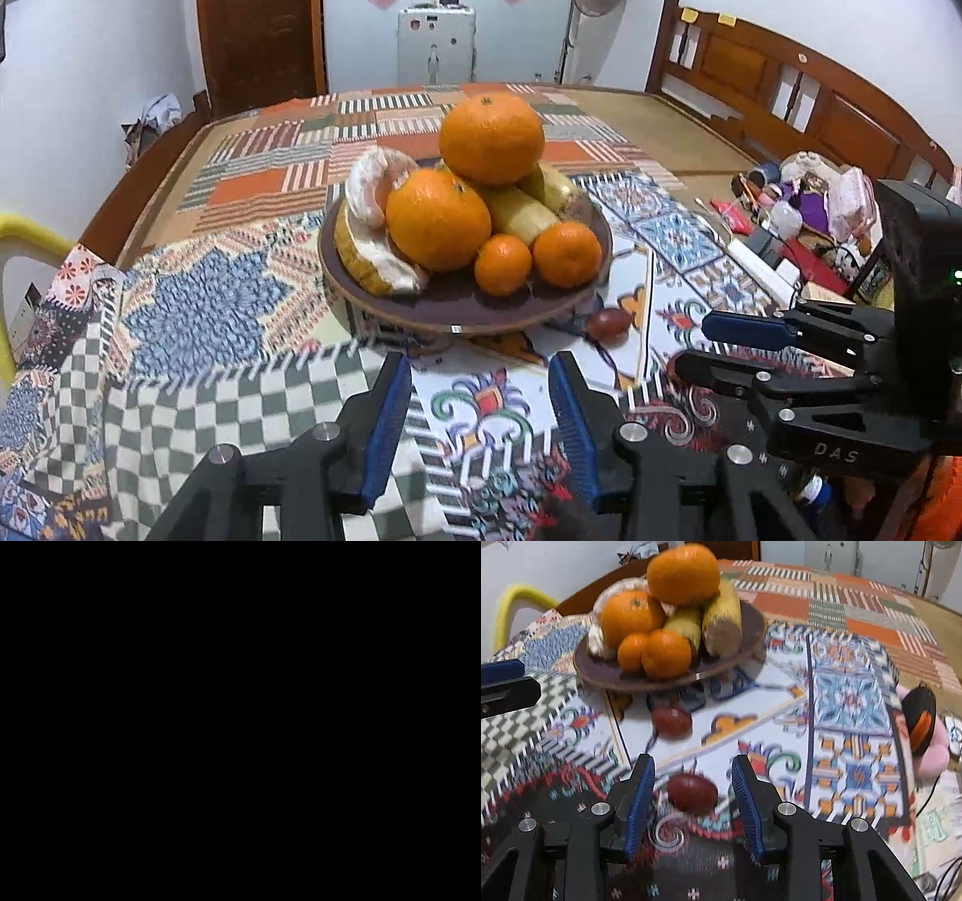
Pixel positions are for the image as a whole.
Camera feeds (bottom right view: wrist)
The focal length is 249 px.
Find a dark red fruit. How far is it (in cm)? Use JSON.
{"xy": [672, 720], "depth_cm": 16.0}
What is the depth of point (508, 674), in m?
0.152
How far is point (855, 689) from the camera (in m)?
0.174
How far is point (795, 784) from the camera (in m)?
0.130
